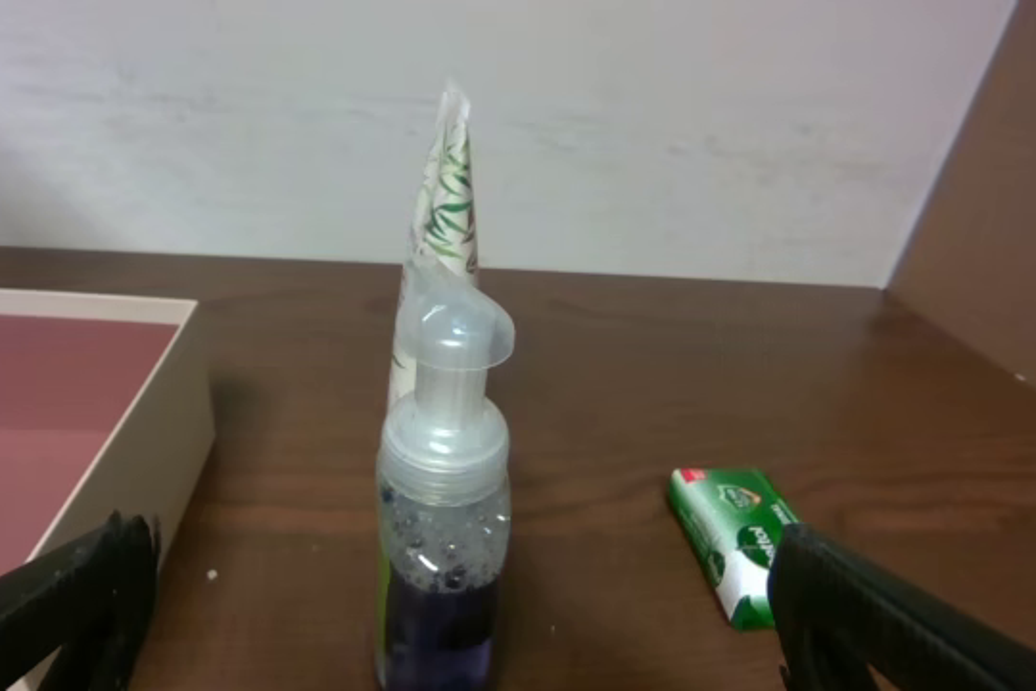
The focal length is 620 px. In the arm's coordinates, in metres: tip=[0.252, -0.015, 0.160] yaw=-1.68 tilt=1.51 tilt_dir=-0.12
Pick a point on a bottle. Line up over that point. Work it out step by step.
Bottle: at (442, 459)
Going straight down, the gripper lands: below the image
Offset right in the image ≈ -0.004 m
Offset up in the image ≈ 0.079 m
Image right, in the arm's axes = (cos(yaw), sin(yaw)) = (cos(-1.68), sin(-1.68)) = (-0.109, -0.994)
Image up, in the arm's axes = (-sin(yaw), cos(yaw)) = (0.994, -0.109)
Move = offset right · image right + offset up · image up = -0.004 · (-0.109, -0.994) + 0.079 · (0.994, -0.109) = (0.079, -0.005) m
New position = tip + move = (0.252, -0.015) + (0.079, -0.005) = (0.331, -0.020) m
Length of the move = √(0.079² + (-0.005)²) = 0.079 m
Lined up already (within 0.02 m)? 0.079 ≥ 0.02, so no
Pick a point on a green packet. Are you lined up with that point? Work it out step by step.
Green packet: at (731, 511)
Going straight down, the gripper lands: below the image
Offset right in the image ≈ 0.144 m
Offset up in the image ≈ 0.172 m
Image right, in the arm's axes = (cos(yaw), sin(yaw)) = (cos(-1.68), sin(-1.68)) = (-0.109, -0.994)
Image up, in the arm's axes = (-sin(yaw), cos(yaw)) = (0.994, -0.109)
Move = offset right · image right + offset up · image up = 0.144 · (-0.109, -0.994) + 0.172 · (0.994, -0.109) = (0.155, -0.162) m
New position = tip + move = (0.252, -0.015) + (0.155, -0.162) = (0.407, -0.177) m
Length of the move = √(0.155² + (-0.162)²) = 0.224 m
Lined up (within 0.02 m)? 0.224 ≥ 0.02, so no
